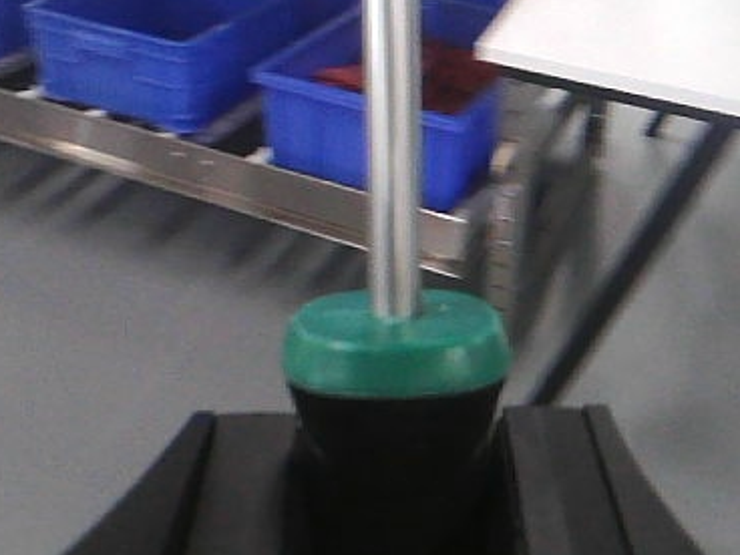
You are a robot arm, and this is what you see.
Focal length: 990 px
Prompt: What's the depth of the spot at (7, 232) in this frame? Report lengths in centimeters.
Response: 198.5 cm

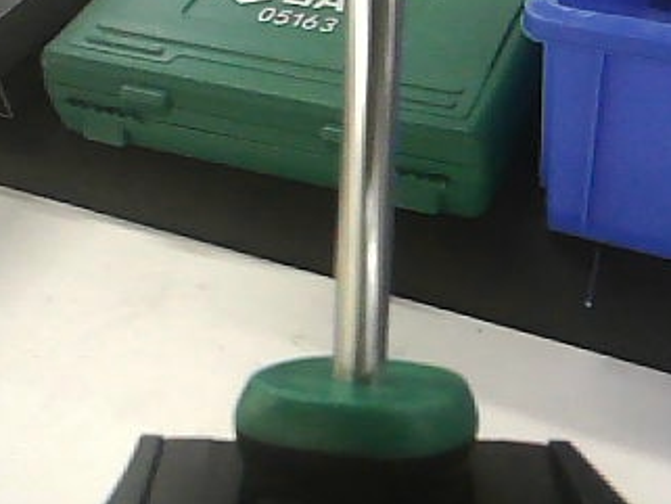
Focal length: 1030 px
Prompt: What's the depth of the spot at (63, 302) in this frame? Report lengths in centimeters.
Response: 72.1 cm

